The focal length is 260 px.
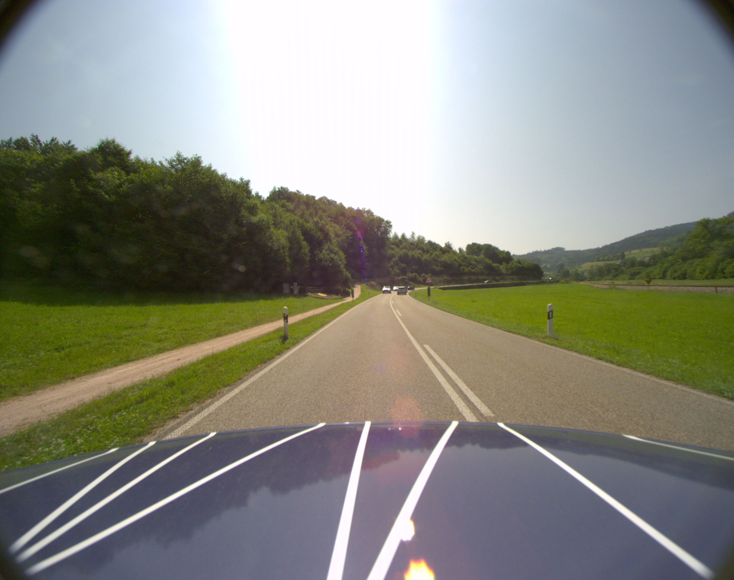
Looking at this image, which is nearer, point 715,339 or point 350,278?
point 715,339

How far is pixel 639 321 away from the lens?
12.6 metres

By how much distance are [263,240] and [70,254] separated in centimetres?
1881

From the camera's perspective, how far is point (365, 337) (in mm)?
9216

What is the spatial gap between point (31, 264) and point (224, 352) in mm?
34696

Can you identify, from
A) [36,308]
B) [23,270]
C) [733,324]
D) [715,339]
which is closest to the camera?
[715,339]

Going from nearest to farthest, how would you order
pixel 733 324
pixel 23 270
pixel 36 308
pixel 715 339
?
pixel 715 339 < pixel 733 324 < pixel 36 308 < pixel 23 270

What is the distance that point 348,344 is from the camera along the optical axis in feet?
26.4

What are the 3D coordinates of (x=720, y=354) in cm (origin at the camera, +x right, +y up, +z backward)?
(955, -167, -699)

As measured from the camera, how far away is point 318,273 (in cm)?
4598

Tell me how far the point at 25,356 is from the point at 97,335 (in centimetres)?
248

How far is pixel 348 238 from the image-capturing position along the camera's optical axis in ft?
251

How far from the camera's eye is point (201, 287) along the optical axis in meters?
29.3

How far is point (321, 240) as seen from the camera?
52.0 m

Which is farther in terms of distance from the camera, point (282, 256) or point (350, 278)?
point (350, 278)

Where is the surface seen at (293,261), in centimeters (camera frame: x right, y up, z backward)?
(-1129, 475, -3873)

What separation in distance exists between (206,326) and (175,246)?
1966 centimetres

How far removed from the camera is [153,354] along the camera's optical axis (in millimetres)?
7127

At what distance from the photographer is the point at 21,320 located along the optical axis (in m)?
11.4

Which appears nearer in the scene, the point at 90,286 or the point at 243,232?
the point at 90,286

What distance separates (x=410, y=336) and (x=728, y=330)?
11.9 metres

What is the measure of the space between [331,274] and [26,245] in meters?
34.1

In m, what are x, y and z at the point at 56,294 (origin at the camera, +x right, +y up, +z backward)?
(-23.12, -0.10, -19.09)
